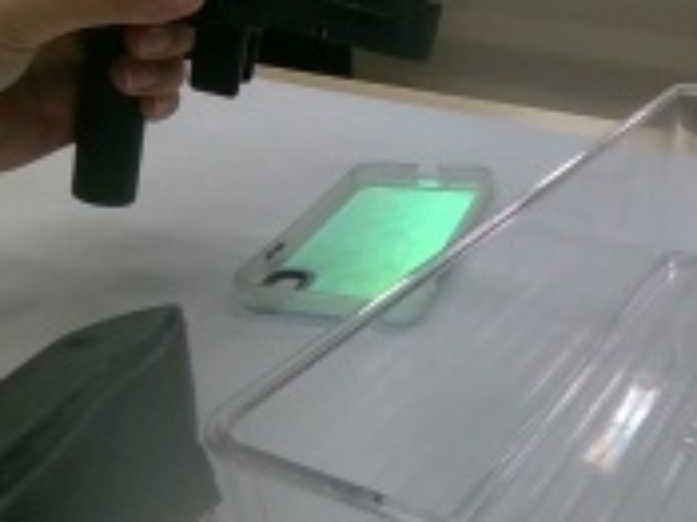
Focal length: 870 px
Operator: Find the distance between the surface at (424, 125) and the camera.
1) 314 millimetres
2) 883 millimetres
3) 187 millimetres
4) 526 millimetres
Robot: 4
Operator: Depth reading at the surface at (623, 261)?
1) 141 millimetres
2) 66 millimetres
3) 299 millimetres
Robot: 3
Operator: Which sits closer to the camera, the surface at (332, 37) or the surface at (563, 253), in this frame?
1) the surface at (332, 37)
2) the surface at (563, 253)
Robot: 2
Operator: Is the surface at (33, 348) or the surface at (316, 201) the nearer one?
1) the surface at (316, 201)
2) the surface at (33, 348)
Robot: 2
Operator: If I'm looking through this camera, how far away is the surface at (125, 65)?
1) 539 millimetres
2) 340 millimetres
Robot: 2
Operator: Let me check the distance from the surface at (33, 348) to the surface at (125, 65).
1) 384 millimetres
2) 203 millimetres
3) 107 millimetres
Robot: 3
